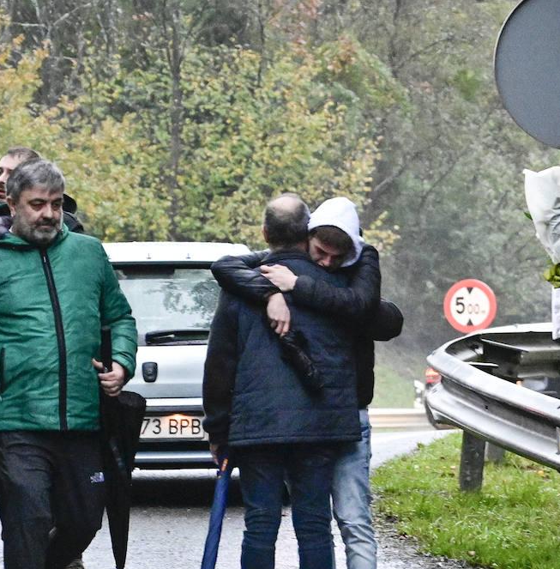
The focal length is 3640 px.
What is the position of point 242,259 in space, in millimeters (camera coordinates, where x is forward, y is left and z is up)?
(14100, 146, 96)

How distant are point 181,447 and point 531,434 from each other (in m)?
6.40

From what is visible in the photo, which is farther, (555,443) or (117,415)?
(555,443)

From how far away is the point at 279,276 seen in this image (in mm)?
13683

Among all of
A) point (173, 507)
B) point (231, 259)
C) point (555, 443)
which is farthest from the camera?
point (173, 507)

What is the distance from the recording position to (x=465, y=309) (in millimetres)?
69315

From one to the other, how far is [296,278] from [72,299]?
0.97m

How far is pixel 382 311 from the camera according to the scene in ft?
46.1

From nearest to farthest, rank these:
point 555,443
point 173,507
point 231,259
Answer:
point 231,259
point 555,443
point 173,507

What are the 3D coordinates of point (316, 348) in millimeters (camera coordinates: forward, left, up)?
(13788, -140, -240)

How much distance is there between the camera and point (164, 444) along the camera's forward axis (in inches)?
964

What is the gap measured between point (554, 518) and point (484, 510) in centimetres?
118

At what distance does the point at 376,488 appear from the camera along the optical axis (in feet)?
85.3

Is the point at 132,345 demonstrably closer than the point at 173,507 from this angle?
Yes

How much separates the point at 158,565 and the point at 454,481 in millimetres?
7296

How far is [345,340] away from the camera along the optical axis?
13974mm

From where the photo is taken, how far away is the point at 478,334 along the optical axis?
2594 cm

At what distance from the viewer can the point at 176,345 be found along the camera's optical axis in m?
25.2

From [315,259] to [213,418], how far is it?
0.72 m

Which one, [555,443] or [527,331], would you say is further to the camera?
[527,331]

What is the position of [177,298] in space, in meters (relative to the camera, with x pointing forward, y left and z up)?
(25.88, 0.73, -0.10)

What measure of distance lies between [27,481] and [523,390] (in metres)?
5.37

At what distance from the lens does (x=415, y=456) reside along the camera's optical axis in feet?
104
